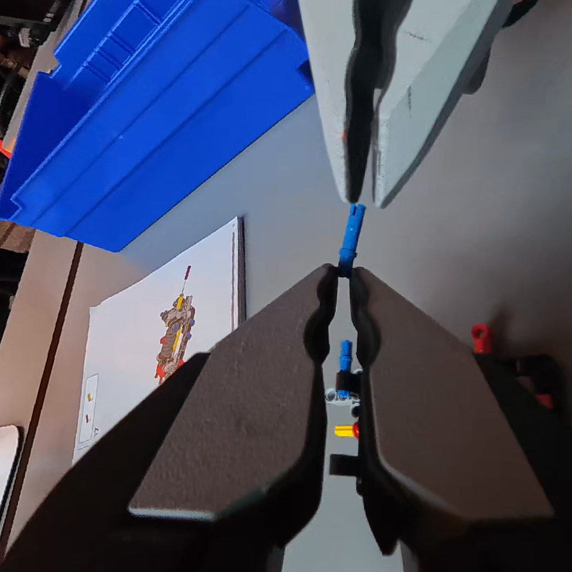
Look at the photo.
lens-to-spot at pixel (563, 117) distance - 19.4 cm
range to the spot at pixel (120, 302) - 41.7 cm
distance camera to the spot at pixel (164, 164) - 38.5 cm
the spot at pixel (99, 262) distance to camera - 50.0 cm
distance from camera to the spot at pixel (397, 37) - 11.8 cm
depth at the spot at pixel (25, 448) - 45.7 cm
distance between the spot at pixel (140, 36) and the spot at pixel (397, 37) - 45.4 cm
